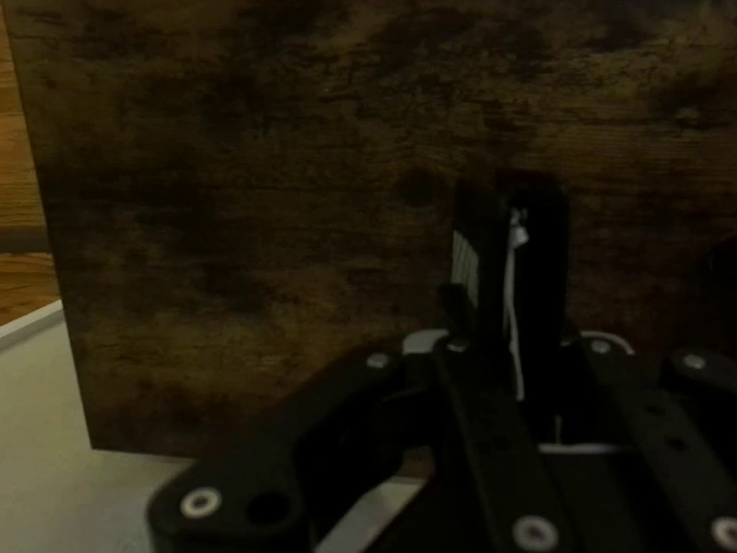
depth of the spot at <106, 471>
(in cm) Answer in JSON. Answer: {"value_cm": 50.6}
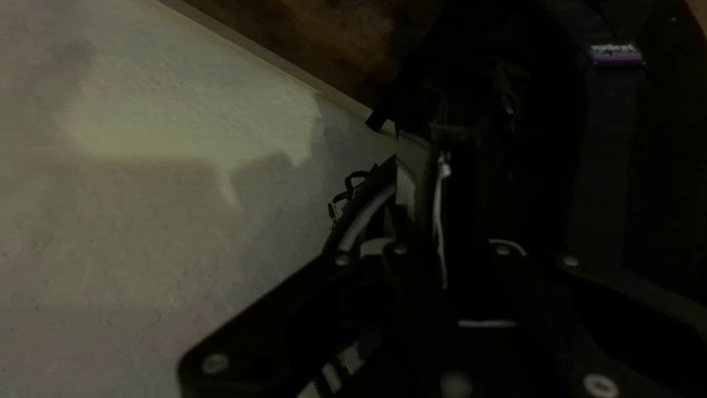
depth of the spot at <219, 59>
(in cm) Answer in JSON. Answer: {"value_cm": 47.1}
